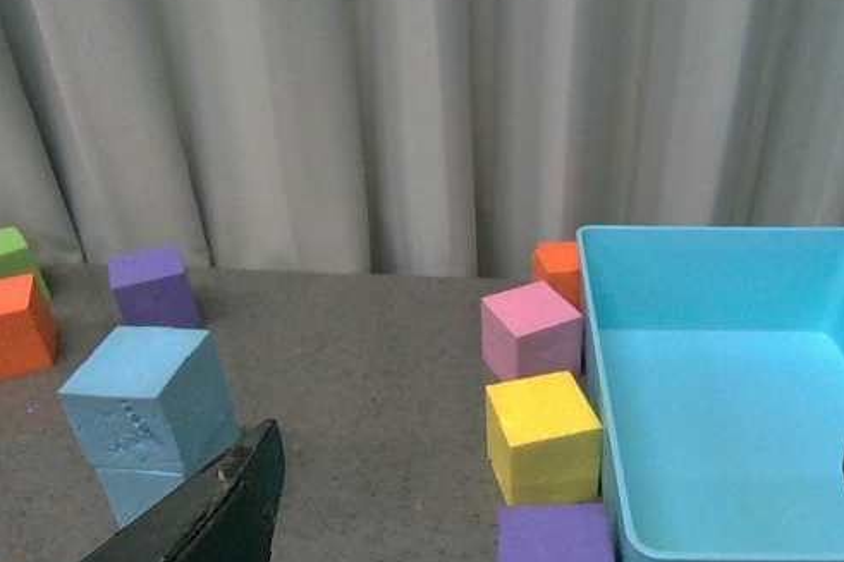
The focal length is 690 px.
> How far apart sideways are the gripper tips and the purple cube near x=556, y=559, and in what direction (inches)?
0.9 in to the right or so.
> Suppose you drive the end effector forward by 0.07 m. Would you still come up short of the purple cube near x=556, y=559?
Yep
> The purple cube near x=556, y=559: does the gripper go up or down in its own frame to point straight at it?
Go down.
